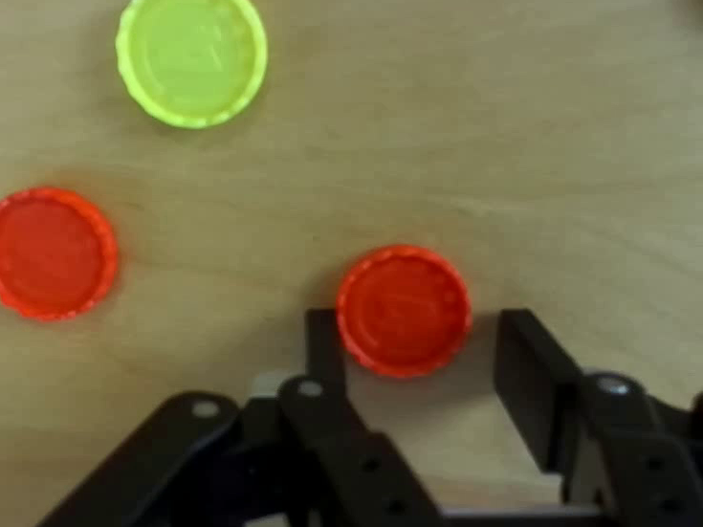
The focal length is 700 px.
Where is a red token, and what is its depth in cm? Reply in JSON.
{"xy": [405, 311], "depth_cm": 16.7}
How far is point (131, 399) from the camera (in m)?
0.181
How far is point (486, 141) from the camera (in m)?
0.160
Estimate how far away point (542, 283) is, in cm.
16.8
